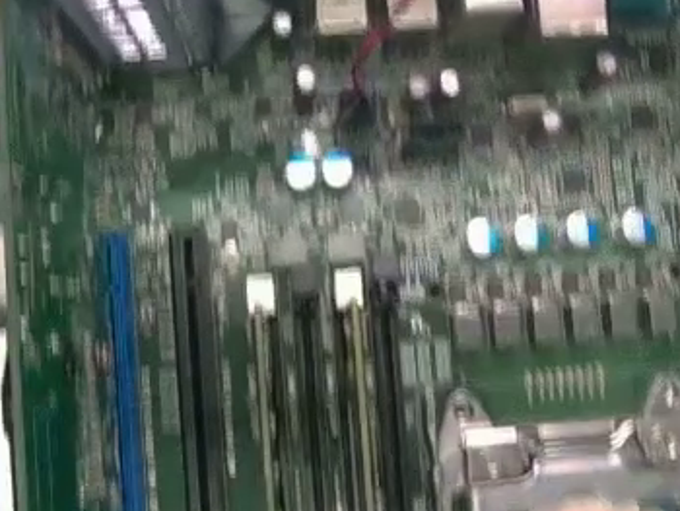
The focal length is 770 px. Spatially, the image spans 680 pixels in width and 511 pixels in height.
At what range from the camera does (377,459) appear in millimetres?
198

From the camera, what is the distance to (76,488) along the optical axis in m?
0.15

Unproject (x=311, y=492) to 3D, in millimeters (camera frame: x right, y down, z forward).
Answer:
(-7, 61, 196)

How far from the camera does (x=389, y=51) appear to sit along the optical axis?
203mm

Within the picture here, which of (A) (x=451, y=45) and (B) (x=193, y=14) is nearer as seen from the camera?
(B) (x=193, y=14)

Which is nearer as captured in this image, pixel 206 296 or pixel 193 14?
pixel 193 14

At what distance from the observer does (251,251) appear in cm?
20.2

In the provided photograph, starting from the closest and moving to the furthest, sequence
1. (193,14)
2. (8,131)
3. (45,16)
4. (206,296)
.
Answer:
1. (8,131)
2. (45,16)
3. (193,14)
4. (206,296)

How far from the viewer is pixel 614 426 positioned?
199 mm

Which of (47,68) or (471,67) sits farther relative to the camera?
(471,67)

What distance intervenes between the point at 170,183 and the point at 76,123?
0.04 m

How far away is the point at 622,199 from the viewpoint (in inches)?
8.18

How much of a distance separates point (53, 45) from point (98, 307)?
0.06 metres

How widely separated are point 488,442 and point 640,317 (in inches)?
2.08

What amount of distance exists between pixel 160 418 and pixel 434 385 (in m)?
0.07

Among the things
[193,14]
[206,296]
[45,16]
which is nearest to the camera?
[45,16]

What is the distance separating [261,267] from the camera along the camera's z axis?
0.661ft

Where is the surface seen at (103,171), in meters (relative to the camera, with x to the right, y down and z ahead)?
(-0.062, -0.022, 0.203)

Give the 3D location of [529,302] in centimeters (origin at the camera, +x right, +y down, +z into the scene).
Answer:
(5.0, 1.2, 20.3)

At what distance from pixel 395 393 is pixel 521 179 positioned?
0.218 feet

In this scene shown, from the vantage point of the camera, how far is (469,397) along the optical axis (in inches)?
7.90

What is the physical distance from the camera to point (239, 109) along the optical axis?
0.677ft
